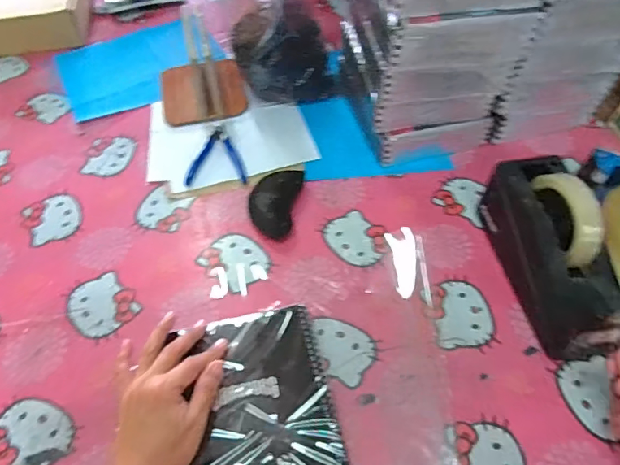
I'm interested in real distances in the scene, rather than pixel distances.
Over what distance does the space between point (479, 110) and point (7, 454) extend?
66.9cm

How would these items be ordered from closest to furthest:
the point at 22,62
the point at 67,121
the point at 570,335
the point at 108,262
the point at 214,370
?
1. the point at 214,370
2. the point at 570,335
3. the point at 108,262
4. the point at 67,121
5. the point at 22,62

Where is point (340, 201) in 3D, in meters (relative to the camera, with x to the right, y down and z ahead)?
(0.039, -0.043, 0.633)

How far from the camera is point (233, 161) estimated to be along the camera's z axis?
26.08 inches

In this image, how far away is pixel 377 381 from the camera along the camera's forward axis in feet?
1.644

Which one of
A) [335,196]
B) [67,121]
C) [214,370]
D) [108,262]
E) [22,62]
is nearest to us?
[214,370]

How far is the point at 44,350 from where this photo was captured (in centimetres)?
51.3

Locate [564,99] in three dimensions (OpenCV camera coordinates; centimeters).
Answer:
(34.2, -18.1, 65.2)

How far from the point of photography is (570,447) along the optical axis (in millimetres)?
470

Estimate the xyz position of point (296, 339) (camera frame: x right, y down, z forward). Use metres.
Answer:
(-0.014, 0.103, 0.464)

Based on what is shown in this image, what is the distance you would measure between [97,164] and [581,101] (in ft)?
2.247

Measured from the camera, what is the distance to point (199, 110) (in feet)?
2.256

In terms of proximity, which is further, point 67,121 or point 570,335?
point 67,121

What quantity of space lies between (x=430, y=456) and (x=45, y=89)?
795 mm

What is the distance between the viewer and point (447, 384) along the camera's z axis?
19.52 inches

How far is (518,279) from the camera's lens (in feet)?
1.780

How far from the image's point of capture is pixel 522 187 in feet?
1.772

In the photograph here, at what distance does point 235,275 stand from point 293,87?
0.317 meters

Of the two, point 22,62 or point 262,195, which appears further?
point 22,62

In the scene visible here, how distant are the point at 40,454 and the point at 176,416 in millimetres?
181

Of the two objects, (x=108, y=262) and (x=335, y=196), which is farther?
(x=335, y=196)

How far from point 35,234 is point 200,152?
0.807 ft

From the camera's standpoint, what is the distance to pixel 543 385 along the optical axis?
0.501 metres
